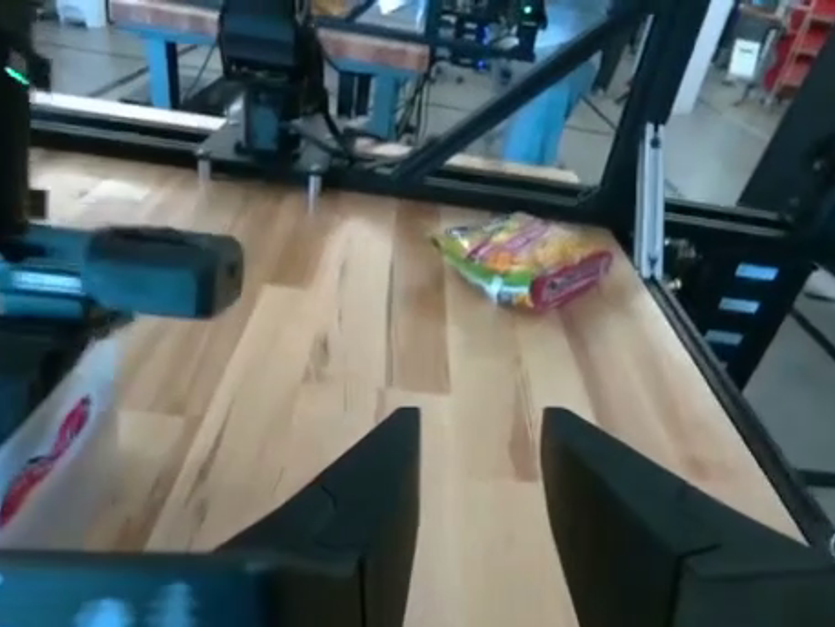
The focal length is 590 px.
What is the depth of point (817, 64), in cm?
315.8
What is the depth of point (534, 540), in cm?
27.6
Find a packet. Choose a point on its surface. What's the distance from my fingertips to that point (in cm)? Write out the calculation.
Where the fingertips would meet: pixel (490, 437), depth ≈ 11.0 cm
Packet: pixel (527, 258), depth ≈ 45.2 cm
Ahead = object depth - fingertip depth = 45.2 - 11.0 = 34.2 cm
Right of the fingertips ≈ 6.0 cm
Down from the fingertips ≈ -7.7 cm
Distance = √(ahead² + right² + down²) = √(34.2² + 6.0² + (-7.7)²) = 35.6 cm
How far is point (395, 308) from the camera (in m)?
0.430
